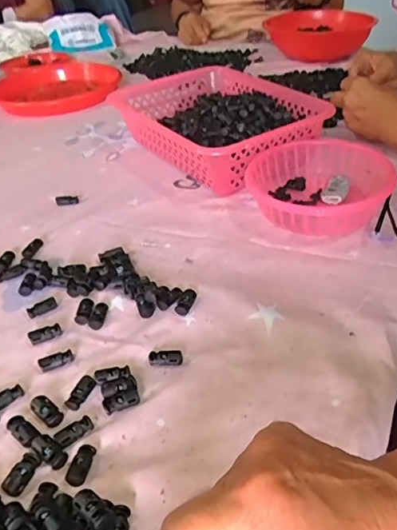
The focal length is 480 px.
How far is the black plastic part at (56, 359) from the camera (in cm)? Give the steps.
Endpoints: (39, 367), (73, 354)
Actual size ≈ 3.2 cm
Apparent size = √((73 - 39)² + (367 - 354)²) = 36 px
Depth = focal length · actual size / apparent size = 480 · 3.2 / 36 = 42.7 cm
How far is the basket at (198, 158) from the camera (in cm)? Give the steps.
Endpoints: (107, 99), (334, 113)
Actual size ≈ 34.0 cm
Apparent size = √((334 - 107)² + (113 - 99)²) = 227 px
Depth = focal length · actual size / apparent size = 480 · 34.0 / 227 = 71.9 cm
